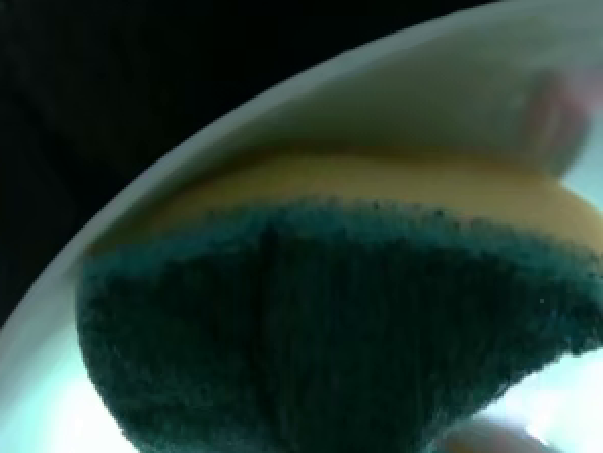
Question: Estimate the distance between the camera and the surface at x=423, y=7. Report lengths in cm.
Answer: 8.6

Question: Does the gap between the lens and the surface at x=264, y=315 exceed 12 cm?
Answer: no

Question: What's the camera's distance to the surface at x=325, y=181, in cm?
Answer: 8.6

